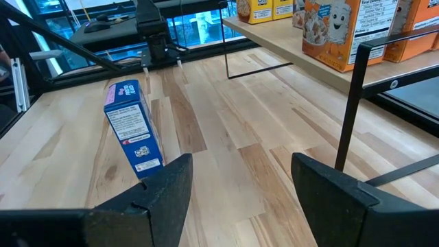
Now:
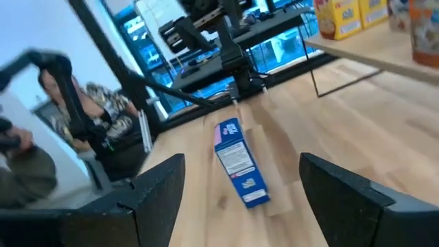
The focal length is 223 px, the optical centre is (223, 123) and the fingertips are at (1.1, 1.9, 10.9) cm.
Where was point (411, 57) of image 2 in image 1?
[301, 48]
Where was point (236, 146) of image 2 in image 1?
[131, 109]
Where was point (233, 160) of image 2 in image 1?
[126, 124]
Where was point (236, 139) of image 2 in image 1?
[131, 101]
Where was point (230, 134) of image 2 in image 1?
[125, 94]
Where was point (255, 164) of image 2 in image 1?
[151, 131]
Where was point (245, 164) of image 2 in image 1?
[140, 130]
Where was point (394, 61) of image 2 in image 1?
[289, 49]
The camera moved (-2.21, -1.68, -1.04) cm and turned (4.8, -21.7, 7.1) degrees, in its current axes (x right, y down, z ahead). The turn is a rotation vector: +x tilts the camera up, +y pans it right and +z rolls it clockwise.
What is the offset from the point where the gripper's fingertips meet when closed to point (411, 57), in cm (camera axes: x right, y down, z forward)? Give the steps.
Same point in image 1: (301, 48)
Lens distortion: small
Corrected for the turn = (301, 48) rotated by (-4.8, 21.7, -7.1) degrees = (400, 37)
Disparity in y = 37 - 57 = -20 px
Pixels from centre = 37 - 123 = -86 px
Depth = (focal length × move down - pixels from centre × move ahead) / disparity = (223 × (-1.68) - (-86) × (-1.04)) / (-20) = (-374.64 - 89.44) / (-20) = -464.08 / (-20) = 23.2 cm
Right of the camera ≈ 19.8 cm
Down from the camera ≈ -6.9 cm
From the fingertips = (right, down, depth) - fingertips = (19.8, -6.9, 23.2) - (1.1, 1.9, 10.9) = (18.7, -8.8, 12.3) cm
Is that point where the fingertips would close? no
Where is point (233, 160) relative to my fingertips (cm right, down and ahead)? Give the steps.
Same point in image 1: (126, 124)
Lens distortion: small
Corrected for the turn = (126, 124) rotated by (-4.8, 21.7, -7.1) degrees = (217, 148)
Disparity in x = 217 - 233 = -16 px
Pixels from centre = 217 - 223 = -6 px
Depth = (focal length × move right - pixels from centre × move ahead) / disparity = (223 × (-2.21) - (-6) × (-1.04)) / (-16) = (-492.83 - 6.24) / (-16) = -499.07 / (-16) = 31.2 cm
Right of the camera = (x - centre x) × depth / focal length = (233 - 223) × 31.2 / 223 = 1.4 cm
Down from the camera = (y - centre y) × depth / focal length = (160 - 123) × 31.2 / 223 = 5.2 cm
From the fingertips = (right, down, depth) - fingertips = (1.4, 5.2, 31.2) - (1.1, 1.9, 10.9) = (0.3, 3.3, 20.3) cm
Is that point where the fingertips would close? no
